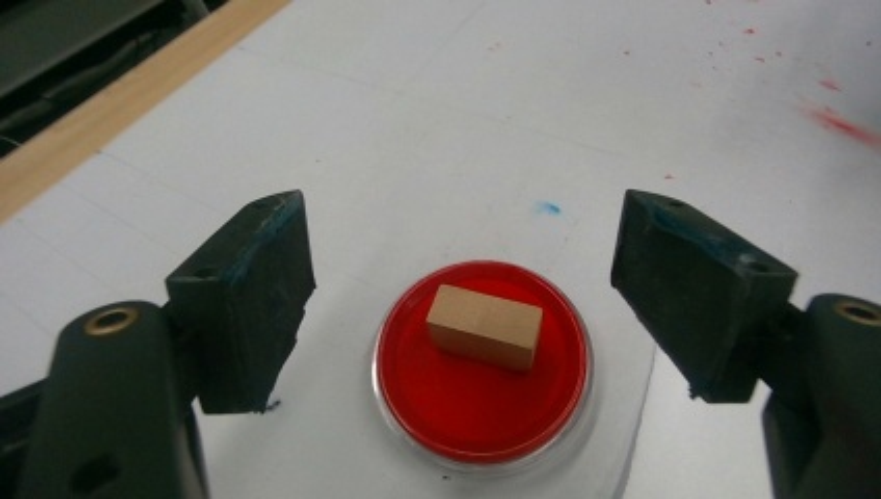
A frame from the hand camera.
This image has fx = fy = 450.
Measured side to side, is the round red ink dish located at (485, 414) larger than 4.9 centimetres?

Yes

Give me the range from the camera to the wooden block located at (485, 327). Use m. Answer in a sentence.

The distance from the camera to the wooden block located at (485, 327) is 0.143 metres.

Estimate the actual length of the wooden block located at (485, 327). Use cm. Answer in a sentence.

The object referred to as the wooden block located at (485, 327) is roughly 3.6 centimetres long.

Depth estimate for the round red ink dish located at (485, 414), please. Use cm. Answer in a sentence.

From the viewpoint of this photo, the round red ink dish located at (485, 414) is 15.1 centimetres away.

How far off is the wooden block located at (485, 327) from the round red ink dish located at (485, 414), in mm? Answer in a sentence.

The distance of the round red ink dish located at (485, 414) from the wooden block located at (485, 327) is about 32 millimetres.

